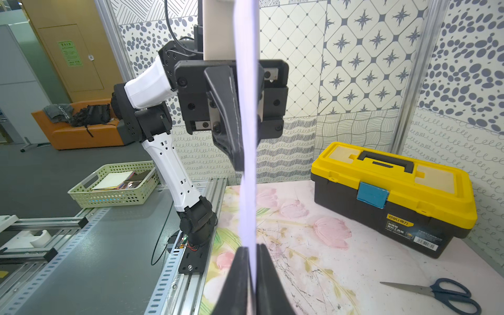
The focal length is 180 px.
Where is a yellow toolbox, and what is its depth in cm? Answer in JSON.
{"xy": [410, 197], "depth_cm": 42.4}
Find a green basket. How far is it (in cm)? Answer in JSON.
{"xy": [88, 198], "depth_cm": 71.5}
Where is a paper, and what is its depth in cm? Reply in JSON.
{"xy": [111, 182], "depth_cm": 80.7}
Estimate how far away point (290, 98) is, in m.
0.668
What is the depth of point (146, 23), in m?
0.578
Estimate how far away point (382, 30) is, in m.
0.578
